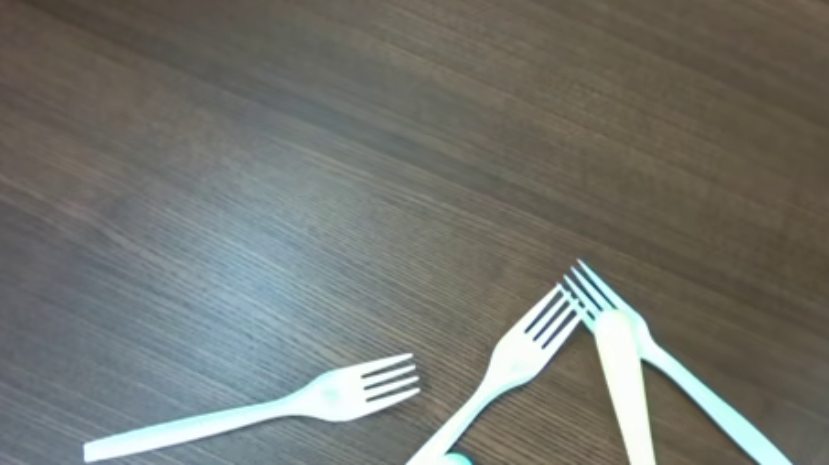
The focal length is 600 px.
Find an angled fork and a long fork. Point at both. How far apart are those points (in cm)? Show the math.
Angled fork: at (346, 396), depth ≈ 30.8 cm
Long fork: at (529, 345), depth ≈ 32.6 cm
Difference in the image plane ≈ 9.9 cm
Depth difference = 32.6 - 30.8 = 1.8 cm
Straight-line distance = √(difference in the image plane² + depth difference²) = √(9.9² + 1.8²) = 10.1 cm
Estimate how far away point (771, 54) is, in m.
0.402
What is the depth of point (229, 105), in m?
0.353
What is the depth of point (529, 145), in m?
0.365
